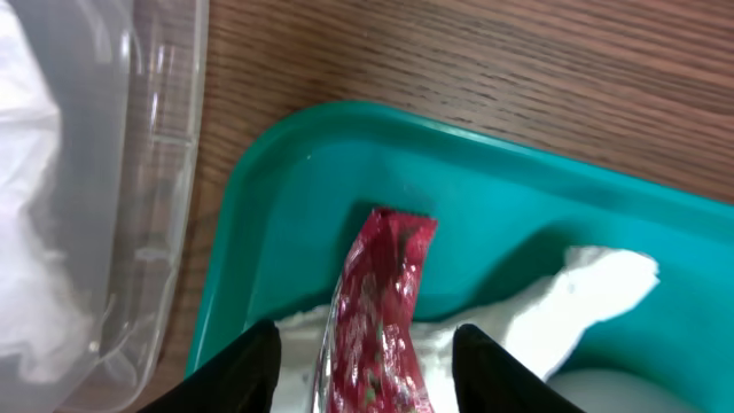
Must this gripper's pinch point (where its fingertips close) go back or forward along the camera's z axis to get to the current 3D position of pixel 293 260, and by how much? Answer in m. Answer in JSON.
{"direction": "forward", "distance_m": 0.058}

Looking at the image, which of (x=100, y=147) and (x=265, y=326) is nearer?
(x=265, y=326)

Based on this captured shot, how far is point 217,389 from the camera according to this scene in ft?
0.198

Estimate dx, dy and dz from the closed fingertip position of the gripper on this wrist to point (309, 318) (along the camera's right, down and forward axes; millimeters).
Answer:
(-24, 12, 60)

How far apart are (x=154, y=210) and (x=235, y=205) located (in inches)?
1.42

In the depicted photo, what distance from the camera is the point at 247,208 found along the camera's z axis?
143mm

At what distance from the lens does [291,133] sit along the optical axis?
0.134m

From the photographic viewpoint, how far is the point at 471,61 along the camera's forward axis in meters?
0.142

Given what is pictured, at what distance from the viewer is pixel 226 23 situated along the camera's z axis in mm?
138

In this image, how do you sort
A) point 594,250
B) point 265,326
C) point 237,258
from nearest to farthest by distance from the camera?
point 265,326
point 594,250
point 237,258

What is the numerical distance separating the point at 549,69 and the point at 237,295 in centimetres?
15.3

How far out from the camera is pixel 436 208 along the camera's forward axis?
0.492 feet

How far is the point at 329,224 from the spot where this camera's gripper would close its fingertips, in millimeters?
63

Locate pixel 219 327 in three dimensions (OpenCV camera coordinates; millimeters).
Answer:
(-61, 49, 153)

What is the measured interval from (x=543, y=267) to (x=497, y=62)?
8.5 cm

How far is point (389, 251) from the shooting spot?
13.5cm

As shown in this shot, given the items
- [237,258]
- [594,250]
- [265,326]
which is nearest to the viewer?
[265,326]

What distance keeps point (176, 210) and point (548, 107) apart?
153mm

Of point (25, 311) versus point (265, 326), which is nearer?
point (265, 326)

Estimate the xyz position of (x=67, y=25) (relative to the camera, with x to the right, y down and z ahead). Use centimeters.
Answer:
(-10.5, -6.3, 12.8)

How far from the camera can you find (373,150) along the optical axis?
14.5 centimetres

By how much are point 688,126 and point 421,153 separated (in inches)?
4.27

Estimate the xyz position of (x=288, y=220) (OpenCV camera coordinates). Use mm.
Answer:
(-32, 5, 150)

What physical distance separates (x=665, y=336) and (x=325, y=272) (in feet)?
0.497

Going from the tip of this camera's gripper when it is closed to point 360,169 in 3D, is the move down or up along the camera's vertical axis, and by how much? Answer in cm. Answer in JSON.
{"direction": "up", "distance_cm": 4.9}

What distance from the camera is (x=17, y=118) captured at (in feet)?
0.373
